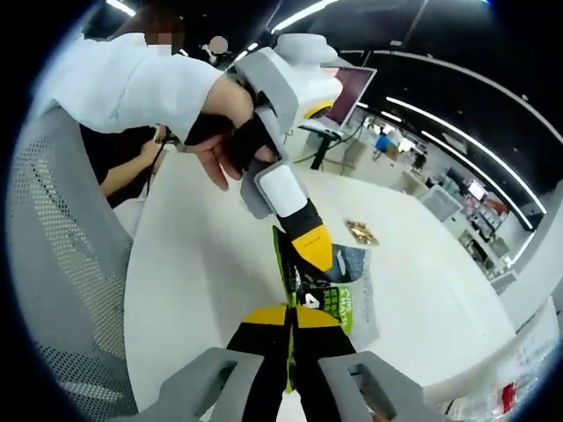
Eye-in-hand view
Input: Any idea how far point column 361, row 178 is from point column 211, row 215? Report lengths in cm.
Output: 282.3 centimeters
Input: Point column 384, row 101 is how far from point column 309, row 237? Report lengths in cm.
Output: 544.4 centimeters
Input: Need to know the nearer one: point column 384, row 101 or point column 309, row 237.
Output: point column 309, row 237
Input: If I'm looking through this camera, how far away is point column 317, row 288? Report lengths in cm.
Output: 14.9 centimeters
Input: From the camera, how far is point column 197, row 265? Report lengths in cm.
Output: 17.7 centimeters
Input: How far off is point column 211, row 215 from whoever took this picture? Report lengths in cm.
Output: 24.4 centimeters
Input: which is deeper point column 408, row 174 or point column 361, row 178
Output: point column 361, row 178
